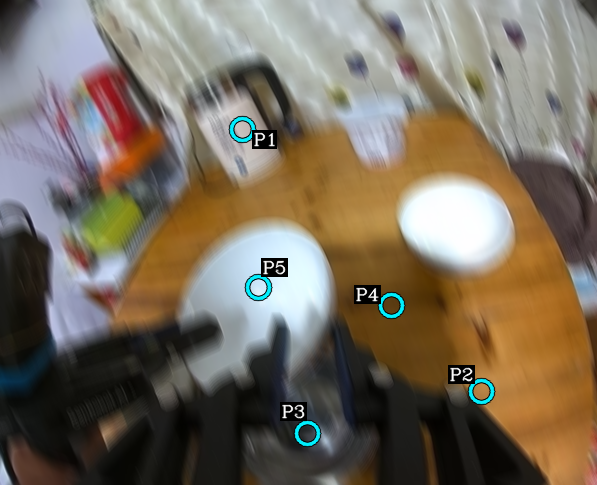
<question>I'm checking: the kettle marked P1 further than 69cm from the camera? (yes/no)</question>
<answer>No</answer>
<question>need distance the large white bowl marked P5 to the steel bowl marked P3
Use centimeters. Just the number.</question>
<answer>13.5</answer>
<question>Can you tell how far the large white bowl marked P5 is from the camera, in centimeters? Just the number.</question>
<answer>18.0</answer>
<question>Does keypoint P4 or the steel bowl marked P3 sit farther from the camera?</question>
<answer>keypoint P4</answer>
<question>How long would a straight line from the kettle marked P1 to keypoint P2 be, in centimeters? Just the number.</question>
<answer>54.2</answer>
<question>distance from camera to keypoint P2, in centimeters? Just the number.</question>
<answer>13.5</answer>
